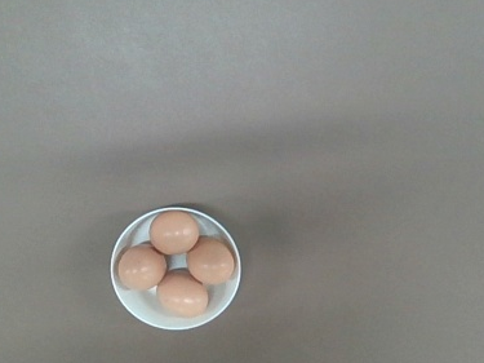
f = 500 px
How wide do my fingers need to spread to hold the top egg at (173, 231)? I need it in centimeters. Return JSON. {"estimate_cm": 4.5}
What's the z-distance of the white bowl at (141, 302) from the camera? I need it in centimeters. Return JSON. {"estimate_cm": 47.5}
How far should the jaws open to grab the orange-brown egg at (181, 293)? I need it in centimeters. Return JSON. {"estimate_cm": 4.6}
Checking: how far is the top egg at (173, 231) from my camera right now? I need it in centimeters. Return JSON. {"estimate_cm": 45.3}
